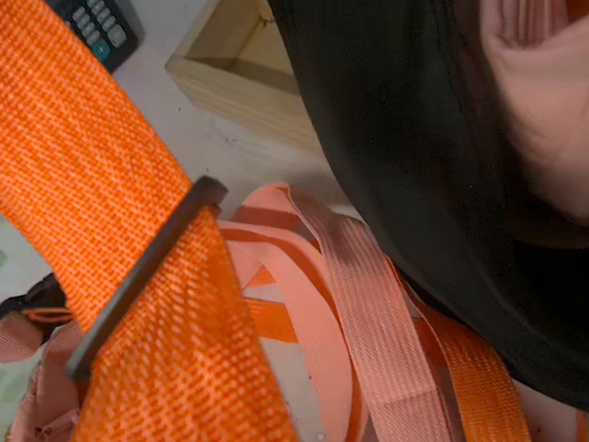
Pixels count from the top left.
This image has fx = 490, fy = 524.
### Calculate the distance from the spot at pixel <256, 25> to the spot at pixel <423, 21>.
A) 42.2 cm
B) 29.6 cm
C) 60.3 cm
B

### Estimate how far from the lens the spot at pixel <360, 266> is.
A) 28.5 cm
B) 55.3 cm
A

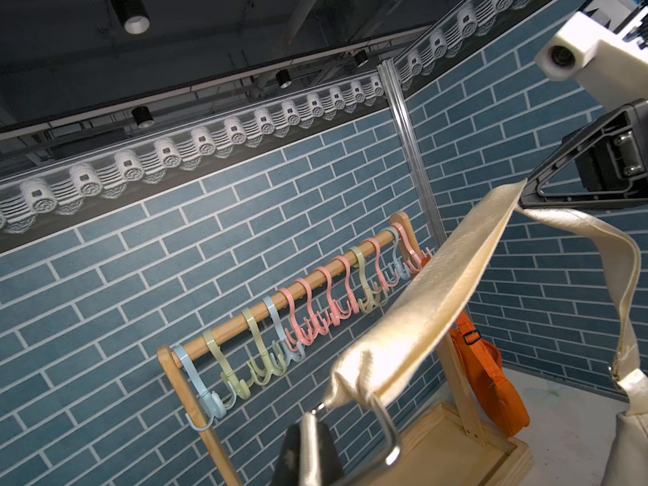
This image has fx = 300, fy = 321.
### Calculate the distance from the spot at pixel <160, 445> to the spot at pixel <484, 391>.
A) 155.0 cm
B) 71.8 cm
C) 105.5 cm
B

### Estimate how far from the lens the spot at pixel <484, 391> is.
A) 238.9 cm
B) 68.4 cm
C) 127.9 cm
B

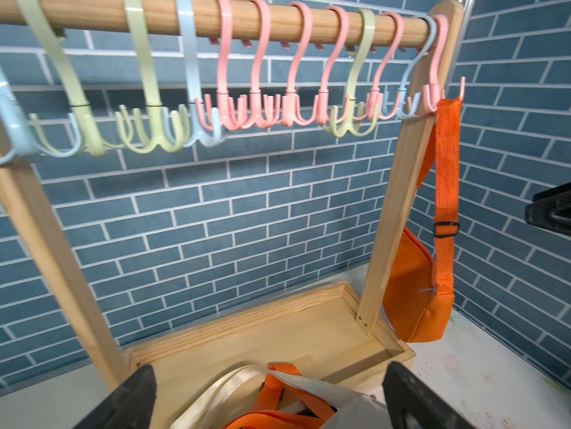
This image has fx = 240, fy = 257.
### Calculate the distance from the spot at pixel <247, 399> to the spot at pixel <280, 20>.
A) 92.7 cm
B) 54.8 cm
B

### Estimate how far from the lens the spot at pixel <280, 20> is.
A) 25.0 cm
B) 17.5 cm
A

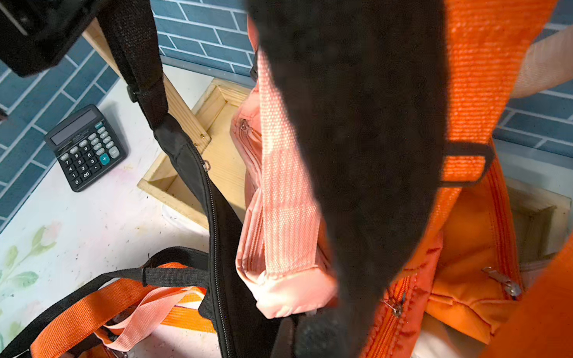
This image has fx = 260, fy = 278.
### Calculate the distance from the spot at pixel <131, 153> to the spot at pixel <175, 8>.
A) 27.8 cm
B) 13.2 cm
A

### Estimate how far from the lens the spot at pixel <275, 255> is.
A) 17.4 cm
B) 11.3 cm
A

